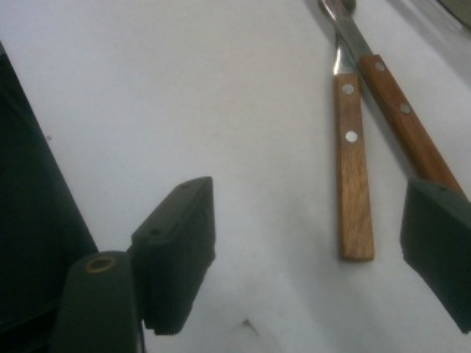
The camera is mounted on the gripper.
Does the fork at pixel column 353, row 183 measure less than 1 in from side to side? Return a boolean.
true
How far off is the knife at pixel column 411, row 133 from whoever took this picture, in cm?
Its depth is about 16.2 cm.
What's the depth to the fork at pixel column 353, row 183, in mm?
It's roughly 156 mm from the lens.
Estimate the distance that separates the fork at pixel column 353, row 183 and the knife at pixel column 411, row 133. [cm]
Approximately 4.0 cm.
